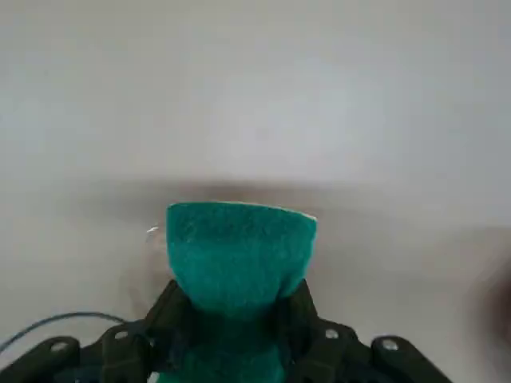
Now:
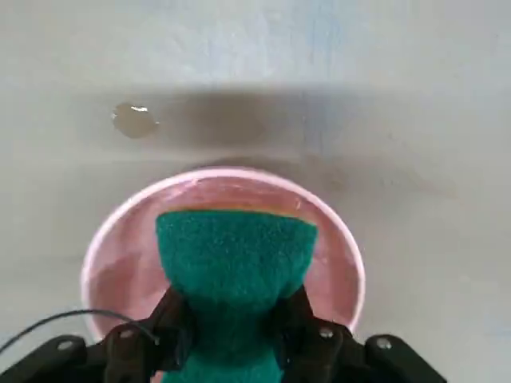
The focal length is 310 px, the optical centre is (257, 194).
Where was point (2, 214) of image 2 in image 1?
[390, 270]
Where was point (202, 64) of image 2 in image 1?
out of view
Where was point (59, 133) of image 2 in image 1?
[465, 204]
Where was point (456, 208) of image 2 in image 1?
out of view
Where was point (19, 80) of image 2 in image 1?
[449, 162]
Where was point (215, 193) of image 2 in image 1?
out of view
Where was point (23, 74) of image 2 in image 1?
[454, 157]
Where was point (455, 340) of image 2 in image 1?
out of view
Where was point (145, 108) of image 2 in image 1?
out of view
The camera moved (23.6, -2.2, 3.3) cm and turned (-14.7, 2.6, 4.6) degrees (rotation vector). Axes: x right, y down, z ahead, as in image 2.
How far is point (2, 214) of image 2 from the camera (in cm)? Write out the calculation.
Match in image 1: (390, 270)
Lens distortion: small
Without the rotation = (390, 270) rotated by (14.7, -2.6, -4.6) degrees = (373, 179)
Disparity in x = 373 - 2 = 371 px
Pixels from centre = 373 - 257 = 116 px
Depth = (focal length * move right - pixels from centre * move ahead) / disparity = (310 * 23.6 - 116 * 3.3) / 371 = (7316 - 382.8) / 371 = 6933.2 / 371 = 18.7 cm
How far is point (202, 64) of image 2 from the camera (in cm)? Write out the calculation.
Match in image 1: out of view, so can't triangulate
Depth ~ 16.0 cm
